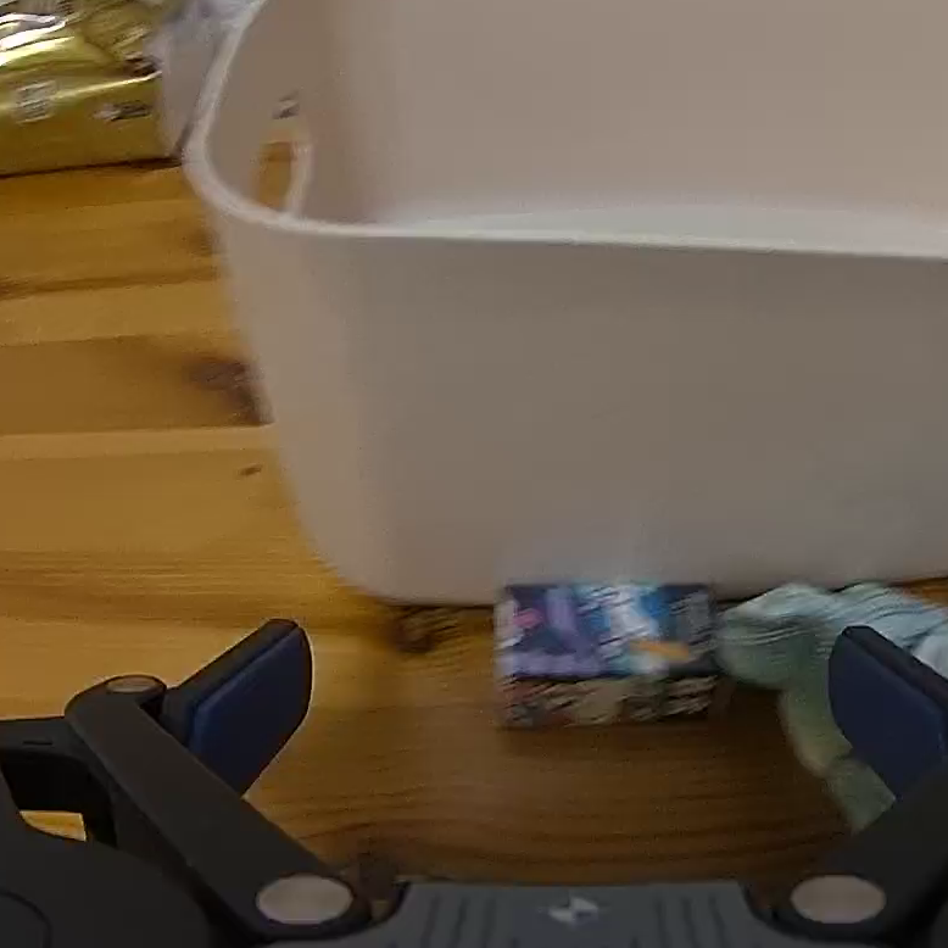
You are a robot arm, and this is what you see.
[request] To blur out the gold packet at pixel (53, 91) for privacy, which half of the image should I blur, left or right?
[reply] Left.
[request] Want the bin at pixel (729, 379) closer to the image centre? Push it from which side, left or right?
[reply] Right.
